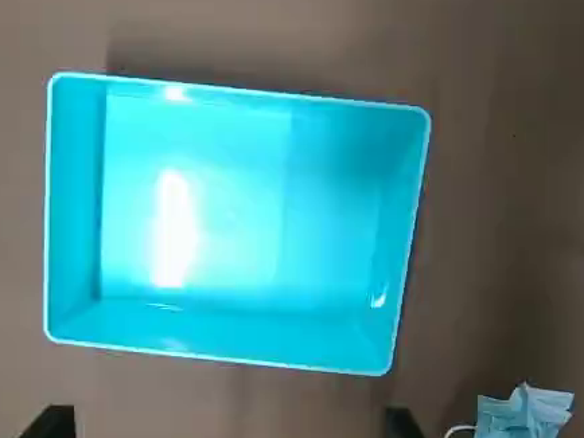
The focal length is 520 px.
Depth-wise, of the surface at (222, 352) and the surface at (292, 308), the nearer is the surface at (222, 352).
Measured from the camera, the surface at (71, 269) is 49.3 centimeters away.
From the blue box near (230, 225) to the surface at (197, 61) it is 16.7 centimeters.
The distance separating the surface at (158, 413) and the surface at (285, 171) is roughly 30.8 centimeters.
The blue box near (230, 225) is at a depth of 54.4 centimeters.
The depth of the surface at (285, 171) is 53.7 centimeters.
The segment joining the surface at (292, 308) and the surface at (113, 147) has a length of 25.2 centimeters.
